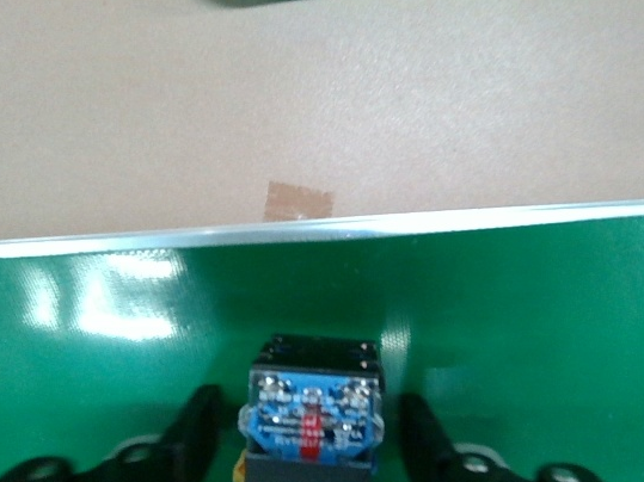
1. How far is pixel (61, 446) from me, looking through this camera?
Roughly 15.2 cm
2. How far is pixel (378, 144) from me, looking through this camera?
Roughly 19.5 cm
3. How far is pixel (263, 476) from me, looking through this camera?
Roughly 12.3 cm
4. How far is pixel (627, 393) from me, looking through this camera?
Roughly 12.6 cm
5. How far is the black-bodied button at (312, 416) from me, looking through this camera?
Roughly 12.2 cm
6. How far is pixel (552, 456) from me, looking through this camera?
Roughly 13.1 cm
